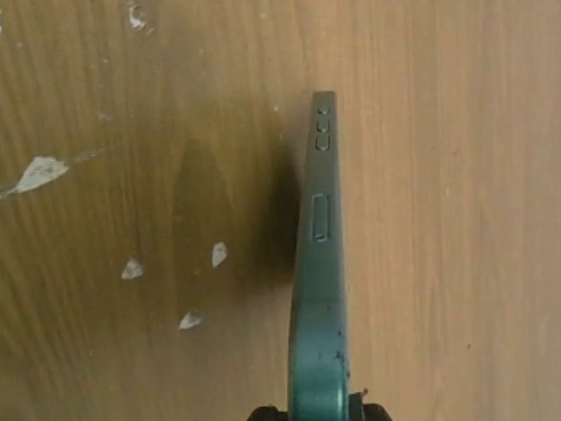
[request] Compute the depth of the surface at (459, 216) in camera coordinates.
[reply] 315 millimeters.
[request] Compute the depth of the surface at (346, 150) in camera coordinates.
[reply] 238 millimeters.
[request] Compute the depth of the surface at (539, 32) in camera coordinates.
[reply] 376 millimeters.
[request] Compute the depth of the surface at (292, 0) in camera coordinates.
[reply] 207 millimeters.
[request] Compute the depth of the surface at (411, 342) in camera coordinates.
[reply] 289 millimeters.
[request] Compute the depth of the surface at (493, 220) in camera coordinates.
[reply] 348 millimeters.
